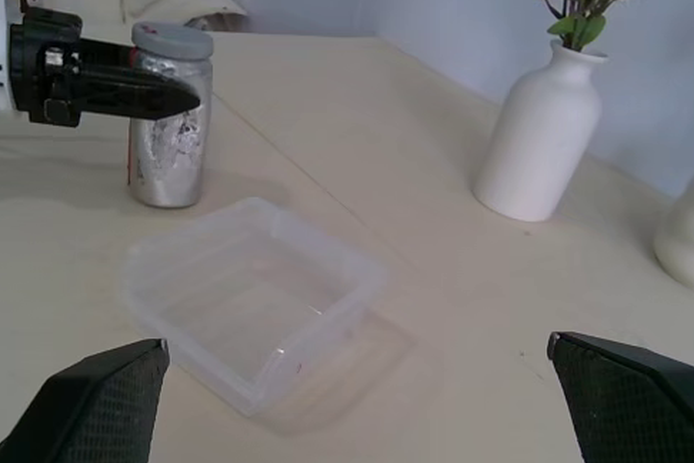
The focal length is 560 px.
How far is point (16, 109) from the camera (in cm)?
32.6
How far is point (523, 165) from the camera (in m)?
0.494
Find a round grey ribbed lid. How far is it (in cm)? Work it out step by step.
Location: (173, 40)
Opposite edges: (132, 31), (212, 50)
Size in the image = √((212 - 132)² + (50 - 31)²) = 82 px
Physical size ≈ 4.9 cm
Distance = focal length · physical size / size in the image = 560 · 4.9 / 82 = 33.5 cm
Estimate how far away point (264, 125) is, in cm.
56.3
